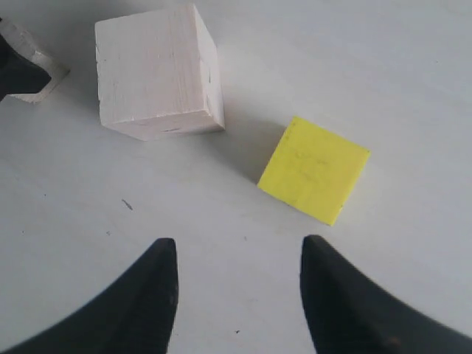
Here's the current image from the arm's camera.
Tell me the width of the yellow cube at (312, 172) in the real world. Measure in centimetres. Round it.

6 centimetres

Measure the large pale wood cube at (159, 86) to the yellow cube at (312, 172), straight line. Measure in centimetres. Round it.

13 centimetres

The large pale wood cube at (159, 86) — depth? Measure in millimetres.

263 millimetres

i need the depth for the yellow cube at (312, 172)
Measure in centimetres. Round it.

26 centimetres

